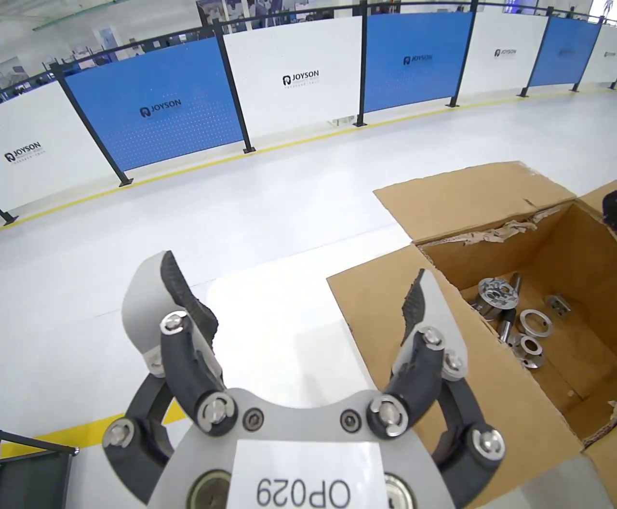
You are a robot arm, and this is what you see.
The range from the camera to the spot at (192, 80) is 2.1 m.
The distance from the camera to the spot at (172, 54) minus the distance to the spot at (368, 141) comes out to -0.6 m.
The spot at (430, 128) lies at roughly 2.6 m from the camera.
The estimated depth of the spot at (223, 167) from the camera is 2.4 m.
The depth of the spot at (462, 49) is 2.5 m.
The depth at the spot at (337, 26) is 2.1 m.
